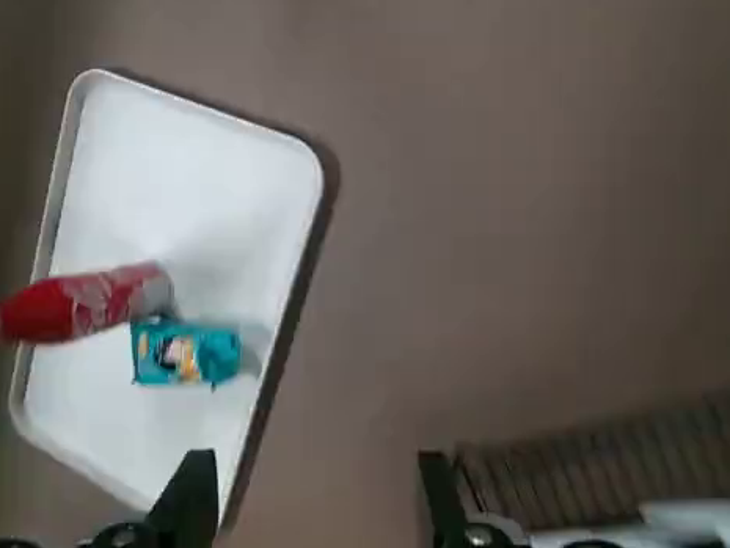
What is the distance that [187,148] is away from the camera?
50.9cm

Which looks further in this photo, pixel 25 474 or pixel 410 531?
pixel 25 474

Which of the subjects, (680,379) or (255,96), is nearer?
(680,379)

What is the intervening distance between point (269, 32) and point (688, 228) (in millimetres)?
333

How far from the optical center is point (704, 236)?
0.385 meters

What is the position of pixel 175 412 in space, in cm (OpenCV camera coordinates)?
(-17.3, 12.6, 55.2)

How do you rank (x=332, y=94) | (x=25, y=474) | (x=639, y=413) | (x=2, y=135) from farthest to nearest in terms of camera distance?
(x=25, y=474), (x=2, y=135), (x=332, y=94), (x=639, y=413)

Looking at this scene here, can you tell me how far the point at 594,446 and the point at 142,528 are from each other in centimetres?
38.2

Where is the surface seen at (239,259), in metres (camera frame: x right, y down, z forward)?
(-0.105, -0.012, 0.506)

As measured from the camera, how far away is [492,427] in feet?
1.477

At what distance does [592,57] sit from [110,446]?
0.536 metres

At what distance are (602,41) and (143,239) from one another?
0.399m

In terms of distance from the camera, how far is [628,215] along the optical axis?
399mm

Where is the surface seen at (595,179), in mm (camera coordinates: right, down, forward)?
(152, -62, 403)

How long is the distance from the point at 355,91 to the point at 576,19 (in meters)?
0.159

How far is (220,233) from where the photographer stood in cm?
50.9

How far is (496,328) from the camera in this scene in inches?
17.30

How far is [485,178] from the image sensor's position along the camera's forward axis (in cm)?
42.7

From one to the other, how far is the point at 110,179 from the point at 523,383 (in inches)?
15.50

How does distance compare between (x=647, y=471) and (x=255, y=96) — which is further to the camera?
(x=255, y=96)

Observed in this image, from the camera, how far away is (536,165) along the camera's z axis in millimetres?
415

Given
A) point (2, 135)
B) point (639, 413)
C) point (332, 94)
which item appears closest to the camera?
point (639, 413)

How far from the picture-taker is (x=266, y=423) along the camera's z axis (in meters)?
0.520
